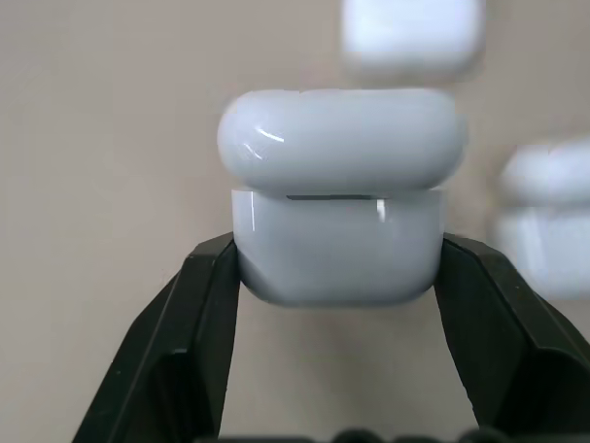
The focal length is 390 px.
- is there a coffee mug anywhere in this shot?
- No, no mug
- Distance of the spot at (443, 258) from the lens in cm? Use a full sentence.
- The spot at (443, 258) lies at roughly 8.9 cm from the camera.
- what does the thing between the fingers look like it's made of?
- It looks like smooth, glossy plastic.
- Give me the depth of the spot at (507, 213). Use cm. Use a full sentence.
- The camera is separated from the spot at (507, 213) by 10.7 cm.
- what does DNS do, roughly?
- Turns domain names into IP addresses
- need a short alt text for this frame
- Black gripper fingers around a glossy white rounded case, with more white objects blurred behind it.
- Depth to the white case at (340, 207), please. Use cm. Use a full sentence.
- The white case at (340, 207) sits 7.8 cm from the camera.
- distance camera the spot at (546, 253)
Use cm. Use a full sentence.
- The camera depth at the spot at (546, 253) is 9.8 cm.
